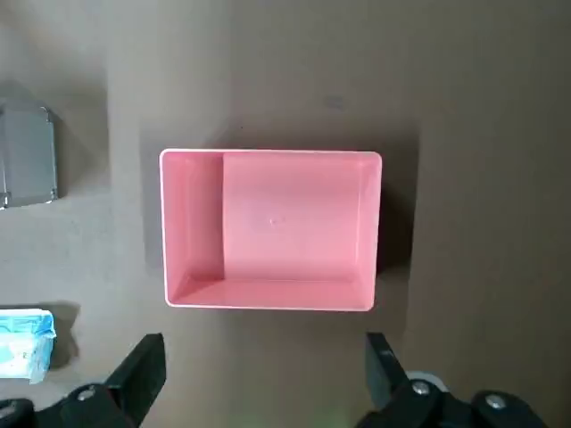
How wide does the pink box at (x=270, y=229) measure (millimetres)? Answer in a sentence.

For the pink box at (x=270, y=229), the width is 320 millimetres.

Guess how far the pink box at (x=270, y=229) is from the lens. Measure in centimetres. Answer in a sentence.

In camera coordinates, the pink box at (x=270, y=229) has a depth of 60.7 centimetres.

